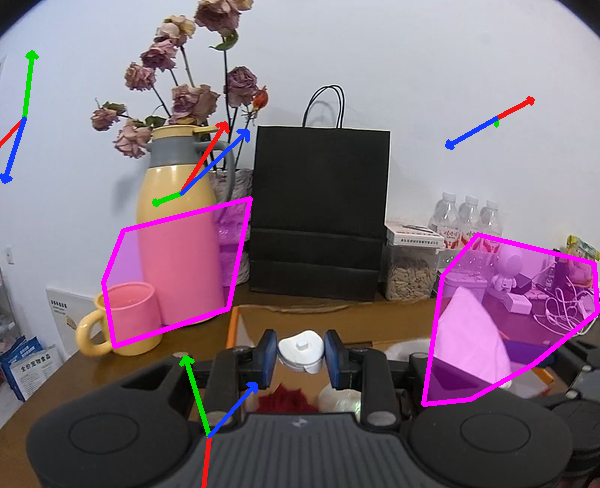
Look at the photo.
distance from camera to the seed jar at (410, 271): 51cm.
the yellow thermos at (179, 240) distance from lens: 38cm.
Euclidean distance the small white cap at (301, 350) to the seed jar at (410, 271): 43cm.
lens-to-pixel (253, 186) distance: 50cm.
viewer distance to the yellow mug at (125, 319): 31cm.
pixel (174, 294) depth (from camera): 39cm.
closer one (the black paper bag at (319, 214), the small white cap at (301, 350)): The small white cap.
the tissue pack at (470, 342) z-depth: 17cm.
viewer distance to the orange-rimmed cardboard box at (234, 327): 29cm.
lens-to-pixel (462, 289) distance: 21cm.
